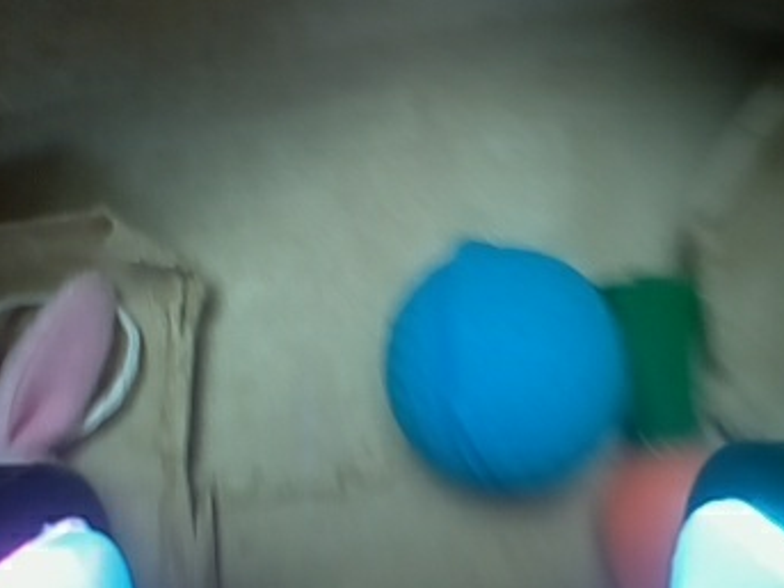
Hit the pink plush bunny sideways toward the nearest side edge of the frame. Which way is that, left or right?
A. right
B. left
B. left
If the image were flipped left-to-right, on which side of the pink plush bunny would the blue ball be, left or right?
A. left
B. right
A. left
